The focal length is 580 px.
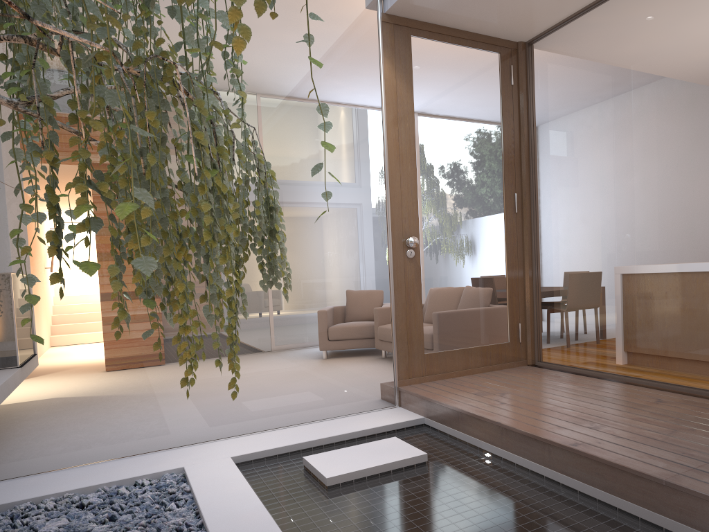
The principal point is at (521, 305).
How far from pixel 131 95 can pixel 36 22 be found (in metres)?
0.29

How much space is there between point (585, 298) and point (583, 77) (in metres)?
1.49

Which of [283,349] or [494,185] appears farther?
[494,185]

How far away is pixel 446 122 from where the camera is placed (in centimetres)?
409

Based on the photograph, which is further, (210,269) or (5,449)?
(5,449)

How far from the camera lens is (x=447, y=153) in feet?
13.5

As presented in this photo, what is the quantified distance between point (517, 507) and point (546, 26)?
3326mm

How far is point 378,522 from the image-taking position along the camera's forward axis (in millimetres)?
2242

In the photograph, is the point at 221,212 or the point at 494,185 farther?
the point at 494,185

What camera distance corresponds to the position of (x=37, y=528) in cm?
229

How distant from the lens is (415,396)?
373cm

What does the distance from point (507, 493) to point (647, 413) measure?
865mm

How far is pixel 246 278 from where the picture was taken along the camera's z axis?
3387mm

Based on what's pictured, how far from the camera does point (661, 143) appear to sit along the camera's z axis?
134 inches

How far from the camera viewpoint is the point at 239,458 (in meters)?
3.04

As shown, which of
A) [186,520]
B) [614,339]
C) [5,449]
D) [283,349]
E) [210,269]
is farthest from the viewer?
[614,339]

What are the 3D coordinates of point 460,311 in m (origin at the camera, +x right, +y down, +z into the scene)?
(-0.42, 0.04, 4.21)

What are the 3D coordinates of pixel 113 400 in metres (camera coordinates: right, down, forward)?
(-2.11, 0.50, 3.04)

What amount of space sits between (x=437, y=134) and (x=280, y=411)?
2.09 m

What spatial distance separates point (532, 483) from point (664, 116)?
7.16 feet

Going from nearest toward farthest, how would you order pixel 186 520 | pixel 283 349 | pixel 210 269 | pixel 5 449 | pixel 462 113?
pixel 210 269, pixel 186 520, pixel 5 449, pixel 283 349, pixel 462 113

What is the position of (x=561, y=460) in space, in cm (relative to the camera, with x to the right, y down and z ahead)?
(20, 67, 252)

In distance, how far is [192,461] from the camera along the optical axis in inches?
117
